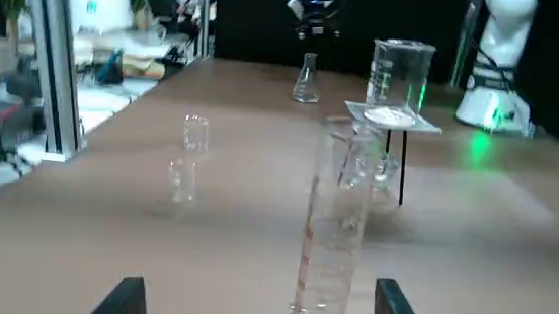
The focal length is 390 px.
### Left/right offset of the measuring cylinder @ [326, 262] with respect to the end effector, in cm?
right 3.0 centimetres

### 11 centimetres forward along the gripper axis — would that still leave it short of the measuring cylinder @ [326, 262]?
no

